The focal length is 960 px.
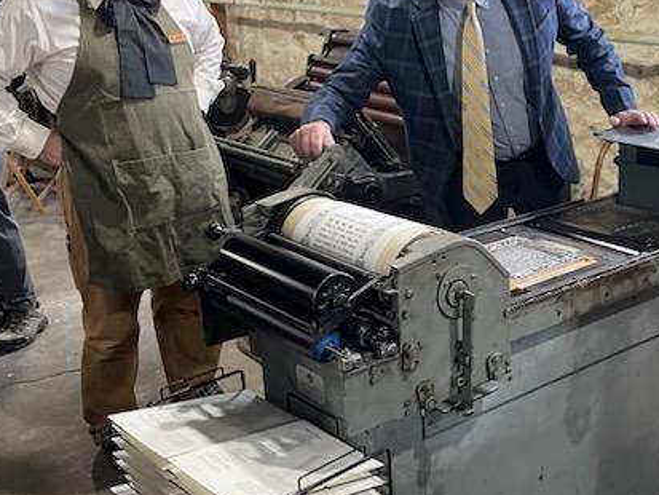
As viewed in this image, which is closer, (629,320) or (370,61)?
(629,320)

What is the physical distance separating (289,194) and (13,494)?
1.33 m

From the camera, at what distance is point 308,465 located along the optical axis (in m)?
1.39

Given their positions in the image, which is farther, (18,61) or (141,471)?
(18,61)

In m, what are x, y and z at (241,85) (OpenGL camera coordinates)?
(-0.31, 0.59, -3.57)

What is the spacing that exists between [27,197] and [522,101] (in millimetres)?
3583

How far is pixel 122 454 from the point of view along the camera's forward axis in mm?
1601

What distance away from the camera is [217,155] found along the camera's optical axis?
2.52 metres

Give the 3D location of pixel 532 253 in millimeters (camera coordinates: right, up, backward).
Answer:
(393, -11, -1837)

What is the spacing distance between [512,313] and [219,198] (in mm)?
1126

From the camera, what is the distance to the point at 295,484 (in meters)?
1.35

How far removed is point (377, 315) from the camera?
55.3 inches

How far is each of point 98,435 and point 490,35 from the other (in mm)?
1472

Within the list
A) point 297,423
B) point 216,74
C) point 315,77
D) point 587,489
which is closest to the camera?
point 297,423

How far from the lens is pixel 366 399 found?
1417 mm

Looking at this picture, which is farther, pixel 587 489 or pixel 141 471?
pixel 587 489

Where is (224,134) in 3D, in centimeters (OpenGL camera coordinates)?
(-37, 41, -356)

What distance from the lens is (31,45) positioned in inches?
89.3

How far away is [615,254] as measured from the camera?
1809 millimetres

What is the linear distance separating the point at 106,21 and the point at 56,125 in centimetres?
27

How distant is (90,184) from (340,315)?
114cm

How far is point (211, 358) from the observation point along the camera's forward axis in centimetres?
274

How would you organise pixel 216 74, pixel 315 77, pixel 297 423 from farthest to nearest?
1. pixel 315 77
2. pixel 216 74
3. pixel 297 423
